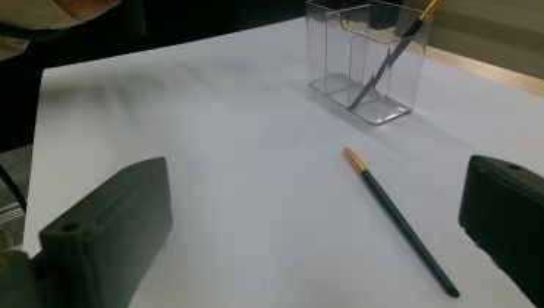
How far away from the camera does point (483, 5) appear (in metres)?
1.261

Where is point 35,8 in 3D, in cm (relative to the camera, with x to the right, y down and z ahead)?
(-25.5, -15.8, 35.3)

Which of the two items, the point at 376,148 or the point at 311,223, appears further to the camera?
the point at 376,148

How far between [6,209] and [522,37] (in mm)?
2165

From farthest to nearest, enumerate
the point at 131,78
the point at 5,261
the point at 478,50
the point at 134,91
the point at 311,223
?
the point at 478,50 → the point at 131,78 → the point at 134,91 → the point at 311,223 → the point at 5,261

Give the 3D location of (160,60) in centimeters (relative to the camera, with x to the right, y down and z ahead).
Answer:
(-17.8, -14.9, 51.6)

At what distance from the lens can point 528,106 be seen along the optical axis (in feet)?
1.068

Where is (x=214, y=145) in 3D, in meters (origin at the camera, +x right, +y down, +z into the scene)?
(-0.055, -0.008, 0.312)

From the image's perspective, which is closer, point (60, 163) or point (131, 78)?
point (60, 163)

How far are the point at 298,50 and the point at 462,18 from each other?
48.64 inches

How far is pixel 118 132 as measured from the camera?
346mm

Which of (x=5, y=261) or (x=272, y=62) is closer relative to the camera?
(x=5, y=261)

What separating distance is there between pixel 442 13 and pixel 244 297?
64.74 inches

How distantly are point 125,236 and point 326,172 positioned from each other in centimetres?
21.9

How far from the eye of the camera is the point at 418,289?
179 mm

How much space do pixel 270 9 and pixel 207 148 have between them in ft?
3.111

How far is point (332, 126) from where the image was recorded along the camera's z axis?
323mm

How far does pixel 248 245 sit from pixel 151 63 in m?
0.395

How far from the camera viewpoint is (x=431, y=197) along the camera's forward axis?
235 millimetres

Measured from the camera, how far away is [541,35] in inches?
44.55

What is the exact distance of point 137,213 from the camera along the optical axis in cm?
6.7

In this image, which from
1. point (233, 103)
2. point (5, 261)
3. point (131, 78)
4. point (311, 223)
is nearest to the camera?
point (5, 261)

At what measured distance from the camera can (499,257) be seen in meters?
0.077
